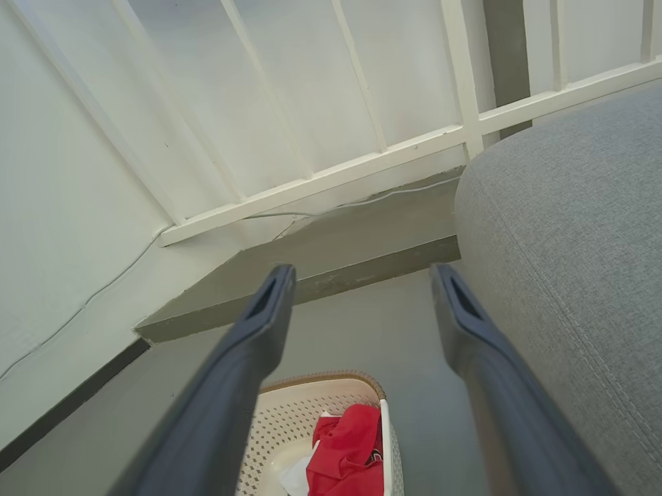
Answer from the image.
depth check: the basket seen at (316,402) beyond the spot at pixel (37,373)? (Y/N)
N
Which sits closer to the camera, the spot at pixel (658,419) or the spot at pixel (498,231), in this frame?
the spot at pixel (658,419)
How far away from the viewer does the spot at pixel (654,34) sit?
62.2 centimetres
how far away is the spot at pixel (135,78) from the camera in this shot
83.9 centimetres
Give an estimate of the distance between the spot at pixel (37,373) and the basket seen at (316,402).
77.5 centimetres
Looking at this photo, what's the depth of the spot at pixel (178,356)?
91.9 centimetres
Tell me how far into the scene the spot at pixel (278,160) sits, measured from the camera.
104.4 centimetres
